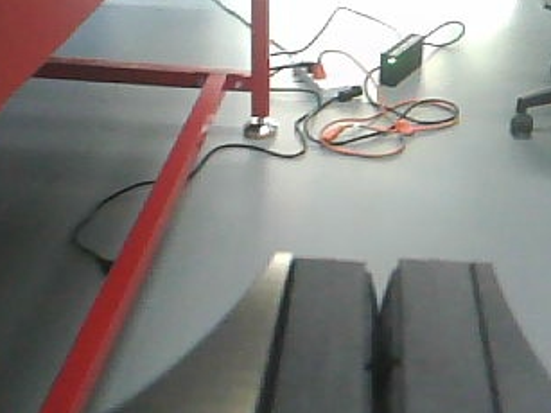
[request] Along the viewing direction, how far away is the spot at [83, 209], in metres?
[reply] 1.680 m
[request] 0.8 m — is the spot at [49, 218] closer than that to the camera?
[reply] no
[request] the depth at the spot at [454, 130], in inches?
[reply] 77.7 in
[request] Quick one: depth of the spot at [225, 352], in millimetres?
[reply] 101 mm
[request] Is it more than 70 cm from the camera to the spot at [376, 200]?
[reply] yes
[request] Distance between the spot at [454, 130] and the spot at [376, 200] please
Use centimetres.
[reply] 35.8 cm
